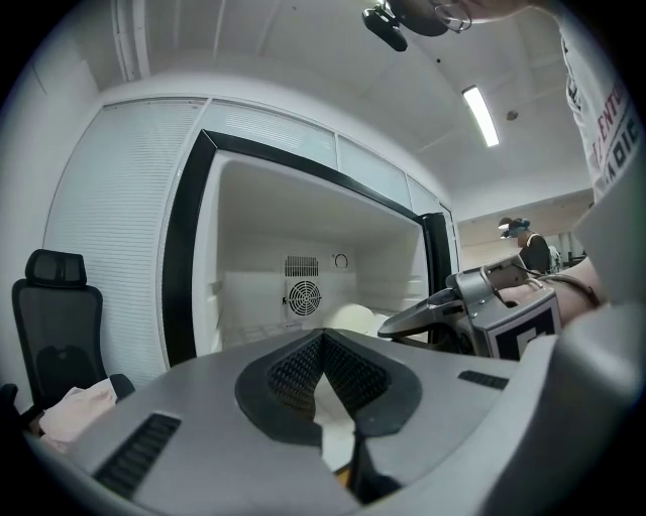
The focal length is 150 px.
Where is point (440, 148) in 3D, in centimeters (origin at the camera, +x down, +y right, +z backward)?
(-175.5, 193.1, -179.9)

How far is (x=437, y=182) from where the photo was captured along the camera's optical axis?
2.244 m

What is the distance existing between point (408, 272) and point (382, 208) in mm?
174

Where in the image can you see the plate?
[353,321]

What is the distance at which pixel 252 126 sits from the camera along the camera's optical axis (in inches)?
31.62

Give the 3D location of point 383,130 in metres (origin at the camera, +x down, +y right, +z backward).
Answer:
(-1.660, 0.803, -1.595)

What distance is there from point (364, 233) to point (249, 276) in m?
0.250

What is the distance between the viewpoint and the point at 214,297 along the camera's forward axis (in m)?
0.120

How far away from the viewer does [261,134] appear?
2.729 feet

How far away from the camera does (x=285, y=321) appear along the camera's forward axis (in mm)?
302

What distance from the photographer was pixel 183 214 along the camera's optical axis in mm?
79

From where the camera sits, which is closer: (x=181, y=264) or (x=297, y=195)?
(x=181, y=264)

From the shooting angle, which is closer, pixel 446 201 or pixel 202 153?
pixel 202 153

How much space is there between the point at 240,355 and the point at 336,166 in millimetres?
1292

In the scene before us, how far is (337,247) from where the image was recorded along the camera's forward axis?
408 mm

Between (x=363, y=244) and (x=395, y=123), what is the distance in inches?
94.13

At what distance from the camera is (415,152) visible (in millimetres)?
1968

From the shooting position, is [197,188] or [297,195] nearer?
[197,188]
